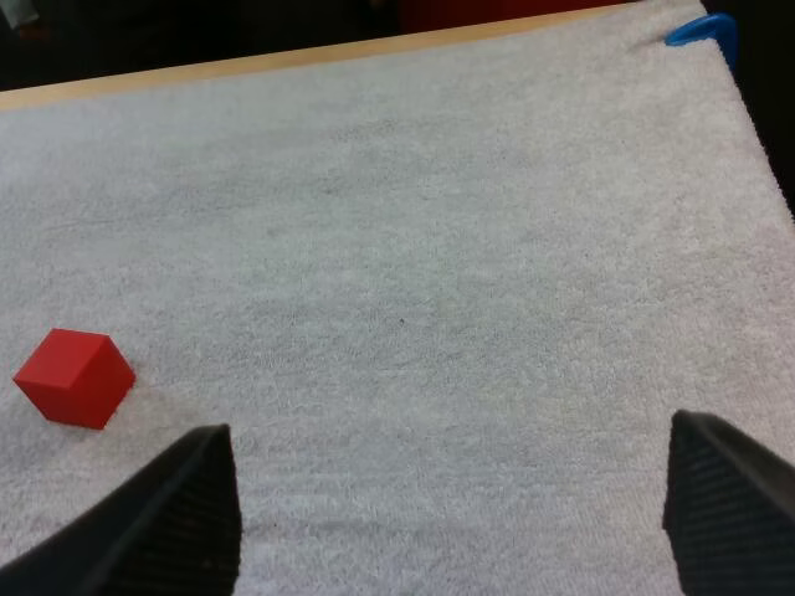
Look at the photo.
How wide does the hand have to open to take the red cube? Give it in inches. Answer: 2.2 inches
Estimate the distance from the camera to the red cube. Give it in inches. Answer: 16.4 inches
